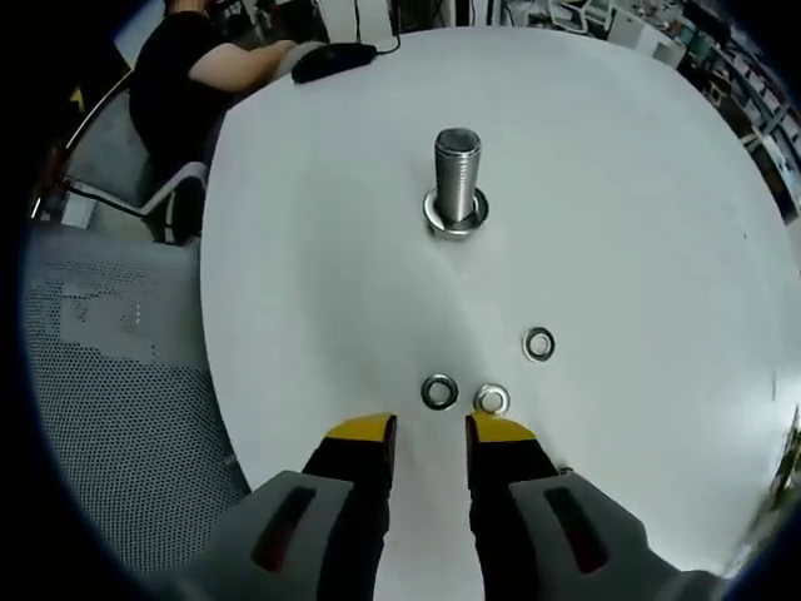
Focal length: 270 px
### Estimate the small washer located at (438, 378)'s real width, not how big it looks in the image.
0.8 inches

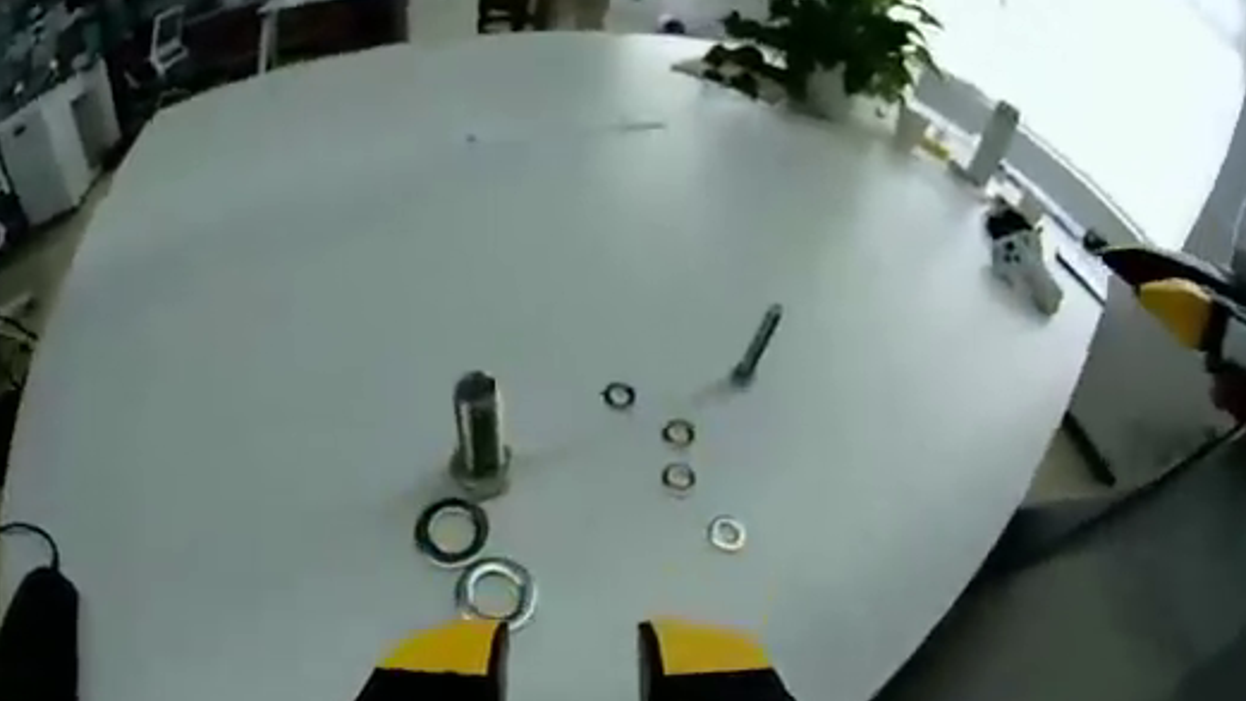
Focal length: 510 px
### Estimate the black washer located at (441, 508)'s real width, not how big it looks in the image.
1.4 inches

